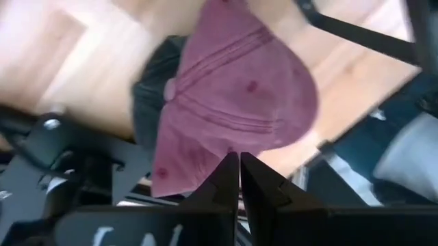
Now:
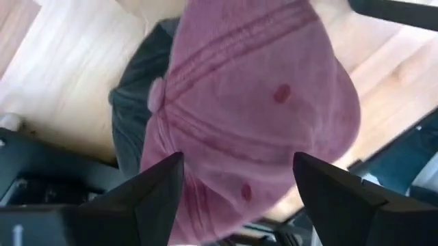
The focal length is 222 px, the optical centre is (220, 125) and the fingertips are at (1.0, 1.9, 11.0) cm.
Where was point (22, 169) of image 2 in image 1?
[67, 144]
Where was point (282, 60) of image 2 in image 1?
[252, 66]
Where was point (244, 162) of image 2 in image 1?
[229, 130]
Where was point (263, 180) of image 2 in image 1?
[242, 143]
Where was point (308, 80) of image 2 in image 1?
[271, 79]
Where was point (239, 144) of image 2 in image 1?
[226, 118]
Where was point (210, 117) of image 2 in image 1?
[207, 102]
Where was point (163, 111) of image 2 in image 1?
[176, 99]
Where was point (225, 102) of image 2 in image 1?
[217, 92]
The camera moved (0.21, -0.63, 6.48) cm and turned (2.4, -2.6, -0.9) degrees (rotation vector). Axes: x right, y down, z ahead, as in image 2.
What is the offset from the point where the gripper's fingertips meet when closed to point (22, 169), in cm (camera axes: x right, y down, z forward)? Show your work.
Same point in image 1: (67, 144)
Lens distortion: small
Without the rotation = (67, 144) rotated by (-2.4, 2.6, 0.9) degrees = (80, 150)
Shift in x = 80 - 22 = 58 px
Pixels from centre = 80 - 220 = -140 px
Depth = (focal length * move right - pixels from centre * move ahead) / shift = (222 * 0.21 - (-140) * 6.48) / 58 = (46.62 - (-907.2)) / 58 = 953.82 / 58 = 16.4 cm
Right of the camera: about -14.8 cm
Down from the camera: about 3.3 cm
From the fingertips = (right, down, depth) - fingertips = (-14.8, 3.3, 16.4) - (1.0, 1.9, 11.0) = (-15.8, 1.4, 5.4) cm
Is that point where the fingertips would close? no
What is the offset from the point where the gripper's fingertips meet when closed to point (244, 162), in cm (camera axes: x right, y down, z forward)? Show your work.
Same point in image 1: (229, 130)
Lens distortion: small
Without the rotation = (229, 130) rotated by (-2.4, 2.6, 0.9) degrees = (239, 140)
Shift in y = 140 - 162 = -22 px
Pixels from centre = 140 - 125 = 15 px
Depth = (focal length * move down - pixels from centre * move ahead) / shift = (222 * (-0.63) - 15 * 6.48) / (-22) = (-139.86 - 97.2) / (-22) = -237.06 / (-22) = 10.8 cm
Right of the camera = (x - centre x) * depth / focal length = (244 - 220) * 10.8 / 222 = 1.2 cm
Down from the camera = (y - centre y) * depth / focal length = (162 - 125) * 10.8 / 222 = 1.8 cm
From the fingertips = (right, down, depth) - fingertips = (1.2, 1.8, 10.8) - (1.0, 1.9, 11.0) = (0.2, -0.1, -0.2) cm
Is that point where the fingertips would close? yes
